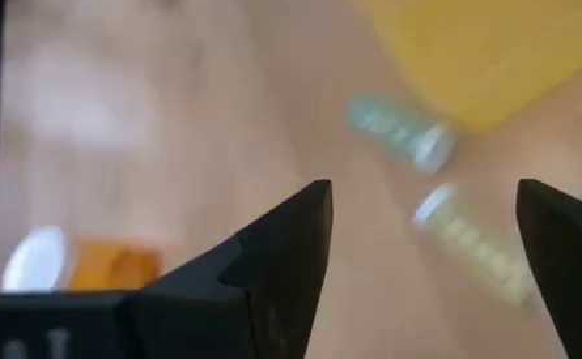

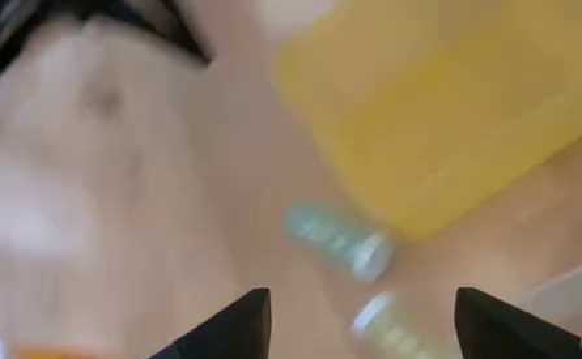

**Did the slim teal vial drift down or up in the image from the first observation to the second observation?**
down

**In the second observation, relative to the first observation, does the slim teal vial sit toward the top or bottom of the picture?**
bottom

